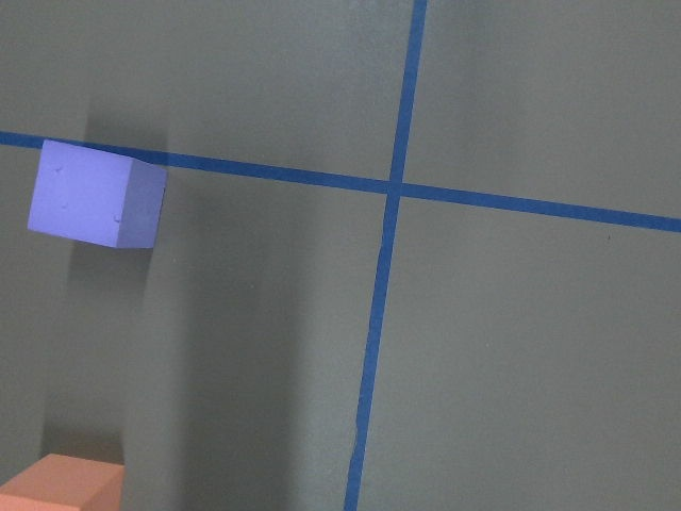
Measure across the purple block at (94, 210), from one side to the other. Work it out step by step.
Actual size ~ 6.0 cm
Edge pixels: (88, 242), (106, 152)
Size in pixels = sqrt((106 - 88)**2 + (242 - 152)**2) = 92 px
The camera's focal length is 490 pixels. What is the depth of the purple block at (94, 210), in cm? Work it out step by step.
Depth = focal length * actual size / size in pixels = 490 * 6.0 / 92 = 32.0 cm
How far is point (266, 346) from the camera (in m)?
0.378
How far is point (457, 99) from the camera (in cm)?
37.3
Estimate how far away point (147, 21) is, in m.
0.379
